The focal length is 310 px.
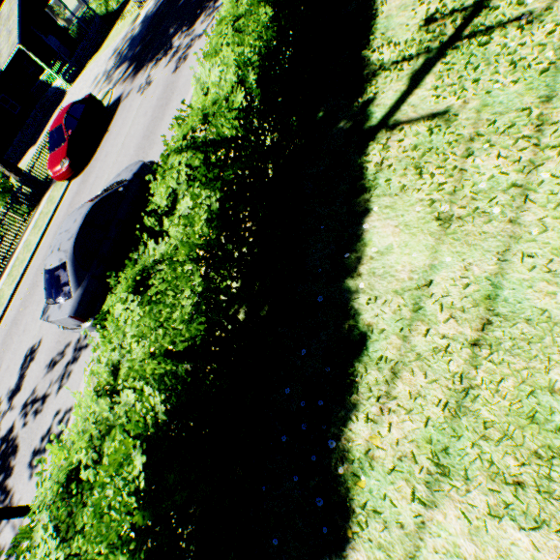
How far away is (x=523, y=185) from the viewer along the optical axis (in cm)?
370

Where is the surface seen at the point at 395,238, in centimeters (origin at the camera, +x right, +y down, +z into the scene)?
(155, -56, 428)

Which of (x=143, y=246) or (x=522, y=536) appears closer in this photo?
(x=522, y=536)

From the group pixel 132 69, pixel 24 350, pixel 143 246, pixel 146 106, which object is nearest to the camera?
pixel 143 246

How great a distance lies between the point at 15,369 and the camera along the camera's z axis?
941 cm

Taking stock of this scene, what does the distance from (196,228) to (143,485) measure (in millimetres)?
2585

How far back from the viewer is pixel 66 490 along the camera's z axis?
113 inches

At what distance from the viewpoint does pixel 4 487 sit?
22.9 feet

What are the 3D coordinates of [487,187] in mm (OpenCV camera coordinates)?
(2529, -1126, 3910)

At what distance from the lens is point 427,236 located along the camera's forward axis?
13.3ft

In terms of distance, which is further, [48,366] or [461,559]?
[48,366]

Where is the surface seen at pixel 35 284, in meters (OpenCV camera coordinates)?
(-9.63, 0.21, 11.79)

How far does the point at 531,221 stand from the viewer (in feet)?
11.5

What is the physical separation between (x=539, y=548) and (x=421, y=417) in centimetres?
119

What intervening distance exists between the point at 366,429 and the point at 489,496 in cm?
116

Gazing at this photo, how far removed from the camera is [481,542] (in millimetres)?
2635

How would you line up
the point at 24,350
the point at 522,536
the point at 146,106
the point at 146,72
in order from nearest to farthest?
the point at 522,536, the point at 24,350, the point at 146,106, the point at 146,72

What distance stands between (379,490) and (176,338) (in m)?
2.59

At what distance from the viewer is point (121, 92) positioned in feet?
56.0

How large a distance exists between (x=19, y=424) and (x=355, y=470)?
9.09 metres

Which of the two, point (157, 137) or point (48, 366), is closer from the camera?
point (48, 366)

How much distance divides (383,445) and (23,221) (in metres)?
20.3

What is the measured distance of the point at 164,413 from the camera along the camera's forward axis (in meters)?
2.84
